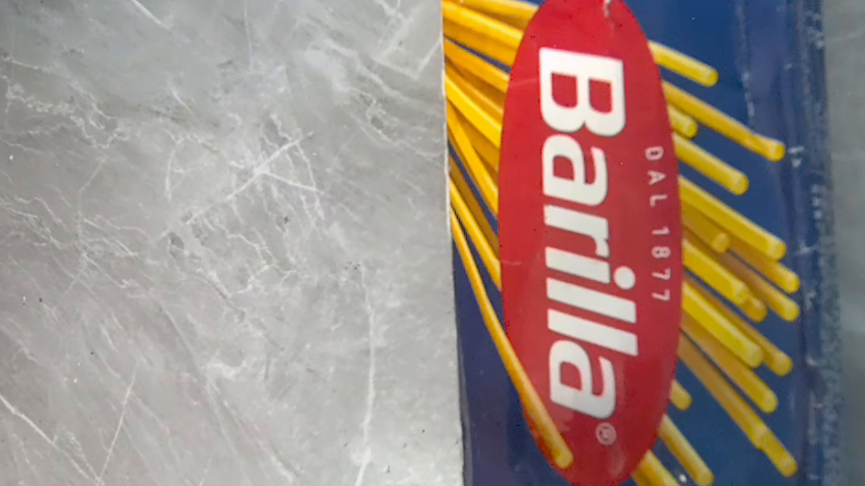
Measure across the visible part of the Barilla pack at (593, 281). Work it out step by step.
Physical size ≈ 6.7 cm
Edges: (458, 288), (833, 269)
Apparent size = √((833 − 458)² + (288 − 269)²) = 375 px
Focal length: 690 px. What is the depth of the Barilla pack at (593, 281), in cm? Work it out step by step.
Distance = focal length × physical size ÷ apparent size = 690 × 6.7 ÷ 375 = 12.3 cm
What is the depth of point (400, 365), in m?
0.185
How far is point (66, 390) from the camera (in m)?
0.248
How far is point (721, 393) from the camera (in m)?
0.113
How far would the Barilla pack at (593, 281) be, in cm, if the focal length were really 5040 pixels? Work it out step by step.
Distance = focal length × physical size ÷ apparent size = 5040 × 6.7 ÷ 375 = 90.0 cm
